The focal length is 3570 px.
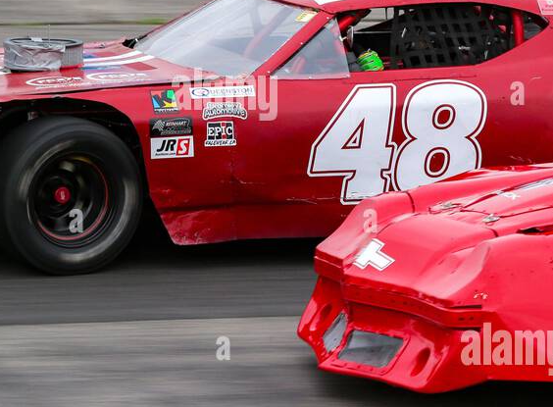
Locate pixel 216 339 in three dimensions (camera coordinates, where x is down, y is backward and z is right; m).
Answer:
(0.57, -14.98, -0.25)

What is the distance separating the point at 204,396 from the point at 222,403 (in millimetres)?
150

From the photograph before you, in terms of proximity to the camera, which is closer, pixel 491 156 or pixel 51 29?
pixel 491 156

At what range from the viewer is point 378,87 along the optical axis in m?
17.3

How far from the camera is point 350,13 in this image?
1749 centimetres

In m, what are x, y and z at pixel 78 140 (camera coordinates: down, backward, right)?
(-0.29, -16.53, -0.92)

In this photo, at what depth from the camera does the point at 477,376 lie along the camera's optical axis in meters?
12.6

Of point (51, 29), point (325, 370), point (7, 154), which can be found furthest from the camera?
point (51, 29)

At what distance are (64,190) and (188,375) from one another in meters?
2.85

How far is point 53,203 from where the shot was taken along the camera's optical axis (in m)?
16.8

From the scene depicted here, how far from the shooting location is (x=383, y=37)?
17717 mm

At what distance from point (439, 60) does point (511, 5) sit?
1.87 feet

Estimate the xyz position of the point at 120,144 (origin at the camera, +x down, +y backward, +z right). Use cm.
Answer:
(-28, -1668, -73)

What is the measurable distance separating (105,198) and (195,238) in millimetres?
480

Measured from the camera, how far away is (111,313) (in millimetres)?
15619

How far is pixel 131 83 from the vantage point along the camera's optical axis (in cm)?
1702

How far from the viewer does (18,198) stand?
16315 millimetres

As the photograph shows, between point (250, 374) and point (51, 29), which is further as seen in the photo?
point (51, 29)

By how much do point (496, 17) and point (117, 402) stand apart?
519 centimetres

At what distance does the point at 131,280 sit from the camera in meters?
16.7

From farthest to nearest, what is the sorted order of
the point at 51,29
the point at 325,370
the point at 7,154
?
the point at 51,29 > the point at 7,154 > the point at 325,370

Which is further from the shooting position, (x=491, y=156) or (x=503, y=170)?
(x=491, y=156)

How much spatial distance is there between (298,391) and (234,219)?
3.39 meters
